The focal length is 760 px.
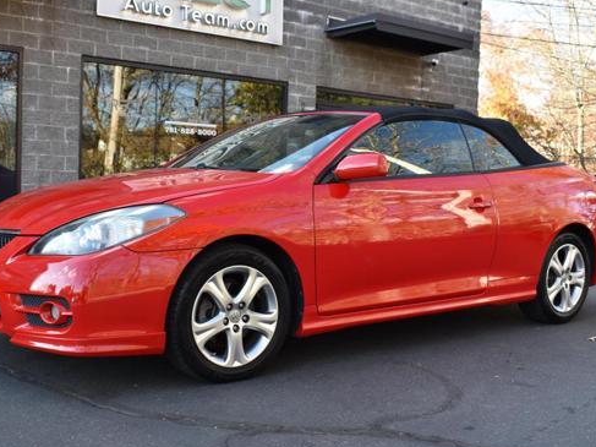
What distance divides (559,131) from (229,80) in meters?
18.0

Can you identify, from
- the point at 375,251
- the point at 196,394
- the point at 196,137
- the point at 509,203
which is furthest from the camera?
the point at 196,137

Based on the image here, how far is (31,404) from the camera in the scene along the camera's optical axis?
357 centimetres

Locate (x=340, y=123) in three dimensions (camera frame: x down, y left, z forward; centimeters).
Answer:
(-63, -27, 481)

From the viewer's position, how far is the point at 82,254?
3601 millimetres

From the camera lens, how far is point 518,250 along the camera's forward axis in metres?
5.36

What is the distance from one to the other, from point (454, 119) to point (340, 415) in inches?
101

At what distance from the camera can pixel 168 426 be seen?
11.0 ft

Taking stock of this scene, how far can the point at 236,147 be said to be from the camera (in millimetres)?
5019

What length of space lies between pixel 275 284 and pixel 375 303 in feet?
2.43

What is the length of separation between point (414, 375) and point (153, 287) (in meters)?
1.61

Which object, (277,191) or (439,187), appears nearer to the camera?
(277,191)

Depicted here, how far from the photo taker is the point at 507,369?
4.55m

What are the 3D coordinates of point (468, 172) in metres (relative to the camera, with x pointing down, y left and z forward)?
(-0.35, -1.16, 5.22)

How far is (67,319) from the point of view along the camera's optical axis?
11.7 ft

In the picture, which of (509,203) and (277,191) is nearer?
(277,191)

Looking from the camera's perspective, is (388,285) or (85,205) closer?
(85,205)

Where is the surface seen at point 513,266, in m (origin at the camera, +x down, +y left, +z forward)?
(0.30, -1.50, 5.35)

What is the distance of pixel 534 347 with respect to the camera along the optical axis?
515 cm

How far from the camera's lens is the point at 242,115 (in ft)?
41.3

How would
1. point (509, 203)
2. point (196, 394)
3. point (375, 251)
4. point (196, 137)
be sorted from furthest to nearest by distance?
point (196, 137) → point (509, 203) → point (375, 251) → point (196, 394)

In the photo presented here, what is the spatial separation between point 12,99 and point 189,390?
7476mm

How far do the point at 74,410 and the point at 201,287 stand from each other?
2.78 ft
